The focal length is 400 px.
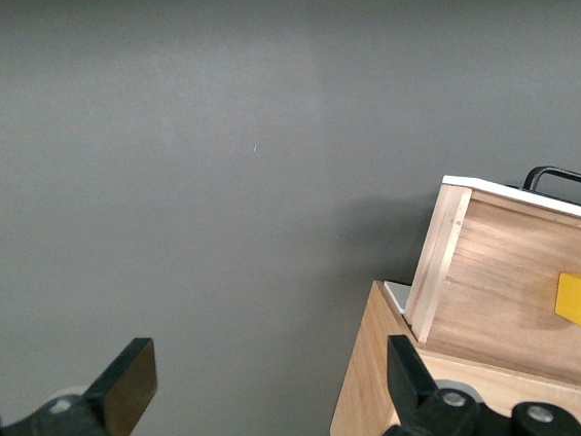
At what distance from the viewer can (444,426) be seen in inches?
3.75

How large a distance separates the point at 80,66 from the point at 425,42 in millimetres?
461

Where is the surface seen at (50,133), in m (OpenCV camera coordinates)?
(-0.333, -0.118, 0.555)

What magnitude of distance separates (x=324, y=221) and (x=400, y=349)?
43.1 centimetres

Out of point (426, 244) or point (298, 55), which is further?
point (298, 55)

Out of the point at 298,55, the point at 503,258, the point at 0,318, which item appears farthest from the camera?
the point at 0,318

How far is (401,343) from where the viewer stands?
0.463 feet

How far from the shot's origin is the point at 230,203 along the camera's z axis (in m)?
0.566

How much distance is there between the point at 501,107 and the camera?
1.733ft

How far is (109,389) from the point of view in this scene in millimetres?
117

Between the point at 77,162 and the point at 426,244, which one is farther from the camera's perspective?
the point at 77,162

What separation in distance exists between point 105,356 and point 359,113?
0.527 metres

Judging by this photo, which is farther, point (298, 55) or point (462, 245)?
point (298, 55)

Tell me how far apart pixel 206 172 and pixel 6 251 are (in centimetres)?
32.4

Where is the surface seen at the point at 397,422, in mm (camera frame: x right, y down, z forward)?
(103, 197, 383)

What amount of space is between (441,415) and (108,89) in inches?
22.47

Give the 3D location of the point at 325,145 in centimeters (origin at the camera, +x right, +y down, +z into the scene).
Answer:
(4.8, -10.0, 54.6)

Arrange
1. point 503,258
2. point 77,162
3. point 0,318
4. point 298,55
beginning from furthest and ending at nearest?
point 0,318 > point 77,162 > point 298,55 > point 503,258

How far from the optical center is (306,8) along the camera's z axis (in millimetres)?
512

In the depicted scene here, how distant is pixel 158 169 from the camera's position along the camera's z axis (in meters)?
0.560

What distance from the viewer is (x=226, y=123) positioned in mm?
544

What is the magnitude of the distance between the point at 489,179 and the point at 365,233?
0.189 m

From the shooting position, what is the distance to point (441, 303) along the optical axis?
44.4 centimetres
